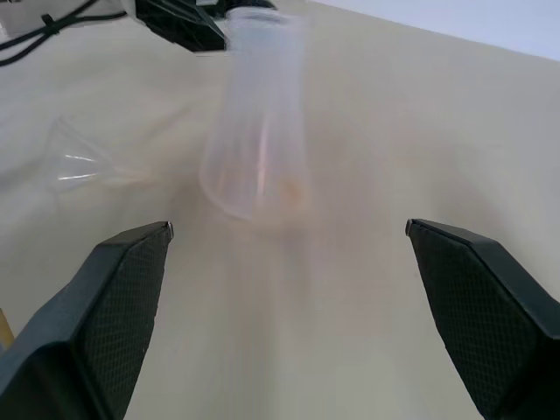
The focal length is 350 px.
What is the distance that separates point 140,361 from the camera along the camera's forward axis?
7.6 cm

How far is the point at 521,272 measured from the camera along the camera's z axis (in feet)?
0.214

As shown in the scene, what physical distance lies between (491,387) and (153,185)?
0.889ft

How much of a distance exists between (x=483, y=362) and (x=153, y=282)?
0.244ft

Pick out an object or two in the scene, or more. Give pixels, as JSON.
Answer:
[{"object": "clear funnel", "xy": [77, 162]}]

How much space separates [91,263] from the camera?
2.64 inches

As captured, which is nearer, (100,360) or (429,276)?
(100,360)

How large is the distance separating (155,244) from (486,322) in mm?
75

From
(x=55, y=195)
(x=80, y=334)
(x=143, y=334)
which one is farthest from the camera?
(x=55, y=195)

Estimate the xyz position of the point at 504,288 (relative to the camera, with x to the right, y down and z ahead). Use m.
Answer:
(0.042, 0.014, 0.062)

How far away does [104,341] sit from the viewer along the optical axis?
6.1 centimetres

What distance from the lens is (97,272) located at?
65 mm

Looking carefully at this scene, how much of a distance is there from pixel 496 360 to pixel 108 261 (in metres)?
0.076

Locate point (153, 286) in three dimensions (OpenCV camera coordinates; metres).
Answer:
(-0.030, 0.019, 0.085)

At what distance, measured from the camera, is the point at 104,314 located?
6.1 centimetres

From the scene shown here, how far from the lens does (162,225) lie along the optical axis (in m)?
0.095

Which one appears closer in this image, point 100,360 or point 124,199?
point 100,360

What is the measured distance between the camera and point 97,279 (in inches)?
2.48
